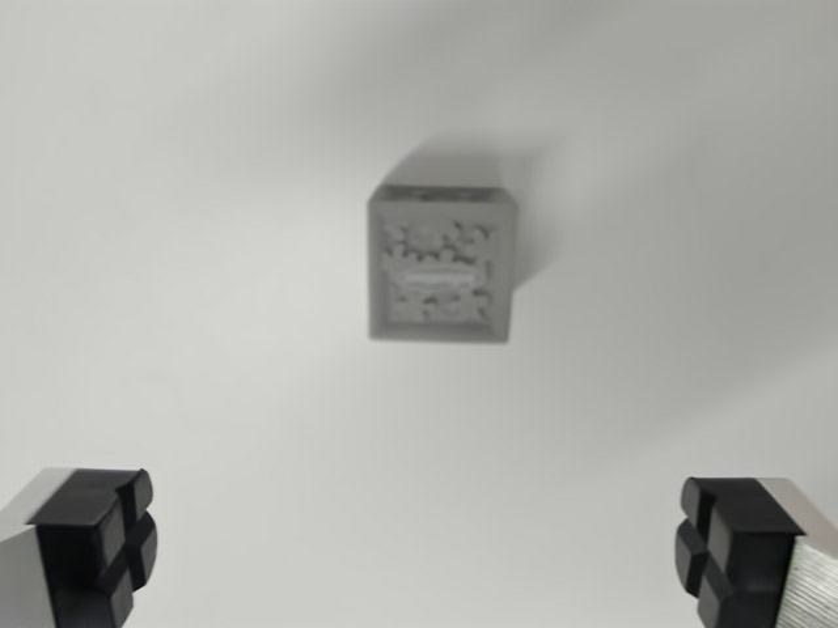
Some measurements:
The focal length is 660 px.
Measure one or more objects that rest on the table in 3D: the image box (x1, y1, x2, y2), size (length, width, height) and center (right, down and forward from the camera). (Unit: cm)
gray square block: [368, 184, 517, 343], [5.4, 5.4, 5.1], [0.9, -2.4, 27.2] cm

